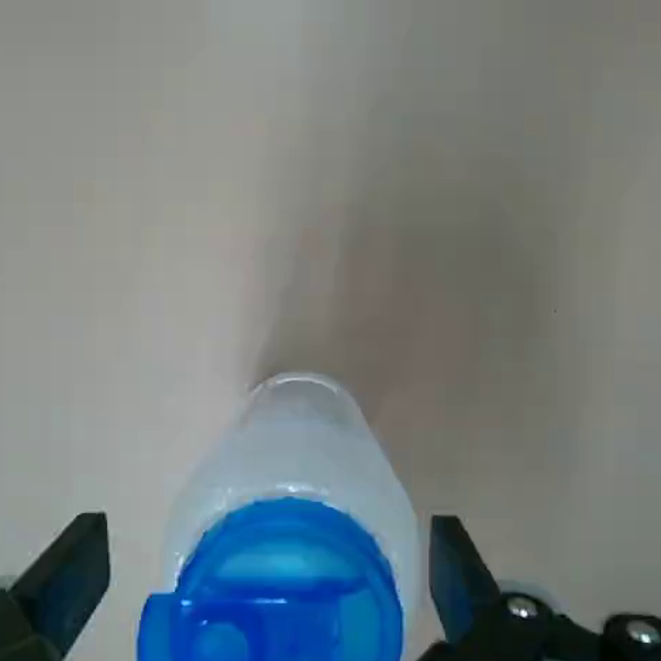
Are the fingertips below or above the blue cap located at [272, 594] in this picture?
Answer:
above
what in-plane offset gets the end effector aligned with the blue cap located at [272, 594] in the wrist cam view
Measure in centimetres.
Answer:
right: 0.2cm / down: 0.7cm
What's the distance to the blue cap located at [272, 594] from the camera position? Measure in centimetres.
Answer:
~13.3cm
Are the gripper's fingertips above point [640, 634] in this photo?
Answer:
yes
